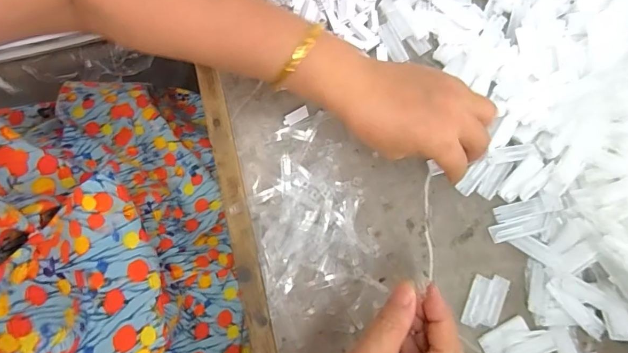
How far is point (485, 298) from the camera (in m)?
0.346
